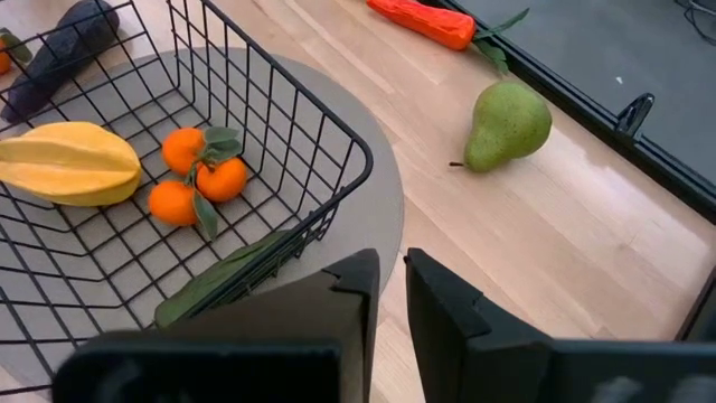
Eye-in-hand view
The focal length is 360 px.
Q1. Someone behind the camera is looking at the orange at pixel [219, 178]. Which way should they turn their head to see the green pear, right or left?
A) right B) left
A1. A)

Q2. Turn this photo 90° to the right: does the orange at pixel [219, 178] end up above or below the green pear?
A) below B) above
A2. B)

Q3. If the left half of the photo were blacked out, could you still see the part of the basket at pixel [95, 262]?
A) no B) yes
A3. A)

